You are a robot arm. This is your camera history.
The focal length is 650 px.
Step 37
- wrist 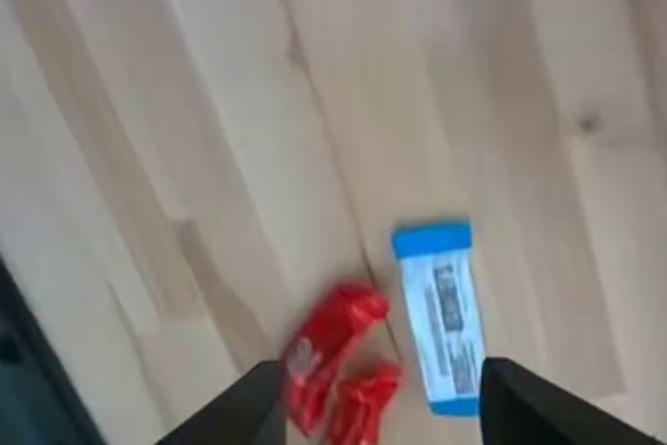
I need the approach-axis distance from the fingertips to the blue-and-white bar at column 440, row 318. about 171 mm
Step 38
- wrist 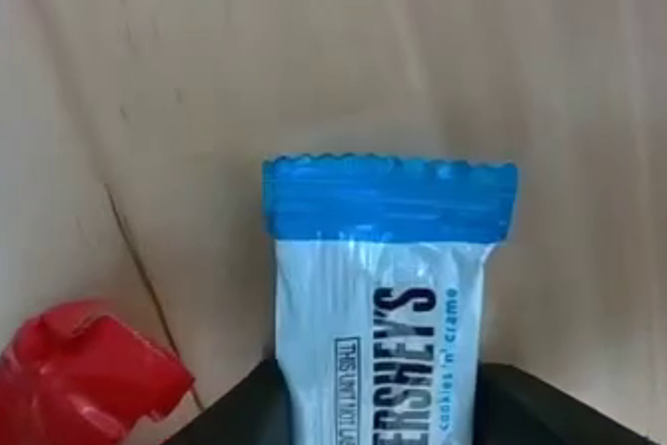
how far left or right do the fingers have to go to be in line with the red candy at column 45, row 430 left: 51 mm
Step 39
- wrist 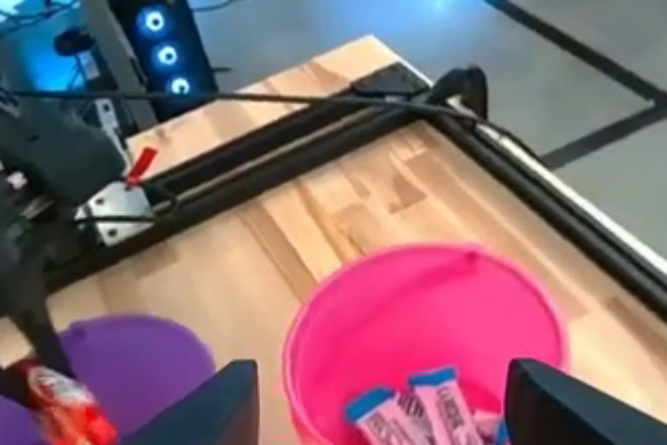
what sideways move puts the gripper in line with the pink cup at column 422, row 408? right: 44 mm
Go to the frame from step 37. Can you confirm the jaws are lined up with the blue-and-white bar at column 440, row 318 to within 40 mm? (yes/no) no
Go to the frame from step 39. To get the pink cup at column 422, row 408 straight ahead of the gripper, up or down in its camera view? down
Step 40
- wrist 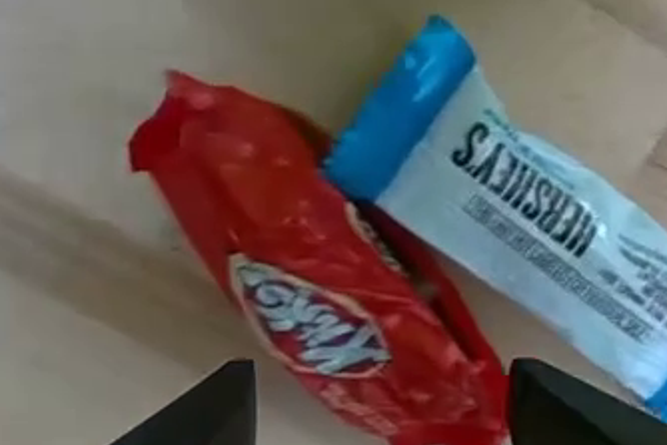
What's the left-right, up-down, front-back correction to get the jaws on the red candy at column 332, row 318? left: 11 mm, up: 10 mm and forward: 9 mm
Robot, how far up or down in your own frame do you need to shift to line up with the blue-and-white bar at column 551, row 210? up: 26 mm
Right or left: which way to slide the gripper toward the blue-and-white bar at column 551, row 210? right
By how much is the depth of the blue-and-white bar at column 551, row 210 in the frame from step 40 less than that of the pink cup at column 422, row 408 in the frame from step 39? 302 mm
